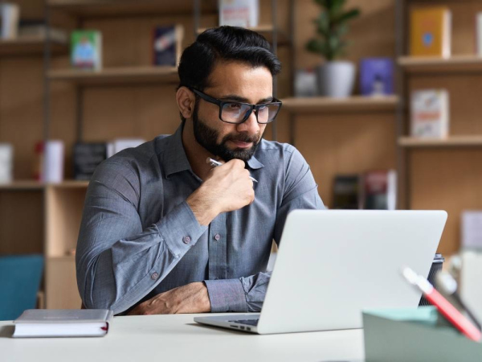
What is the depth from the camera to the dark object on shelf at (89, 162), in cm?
359.4
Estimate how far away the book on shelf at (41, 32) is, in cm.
370.3
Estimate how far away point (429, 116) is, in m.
3.312
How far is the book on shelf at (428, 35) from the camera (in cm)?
332.4
